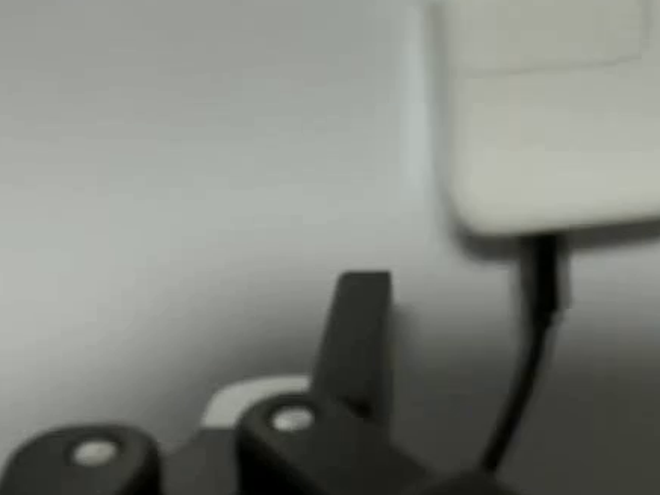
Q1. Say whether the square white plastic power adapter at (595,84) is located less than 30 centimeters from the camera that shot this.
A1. Yes

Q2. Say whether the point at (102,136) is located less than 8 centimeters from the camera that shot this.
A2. No

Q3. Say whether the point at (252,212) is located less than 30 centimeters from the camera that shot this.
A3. Yes

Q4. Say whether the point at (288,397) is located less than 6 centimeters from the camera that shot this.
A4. No

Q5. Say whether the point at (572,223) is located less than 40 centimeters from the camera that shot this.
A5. Yes

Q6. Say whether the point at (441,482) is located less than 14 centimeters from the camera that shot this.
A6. Yes

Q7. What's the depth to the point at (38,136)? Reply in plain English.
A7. Estimated at 18.8 centimeters.

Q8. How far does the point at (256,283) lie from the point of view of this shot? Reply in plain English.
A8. Roughly 20.1 centimeters from the viewpoint.

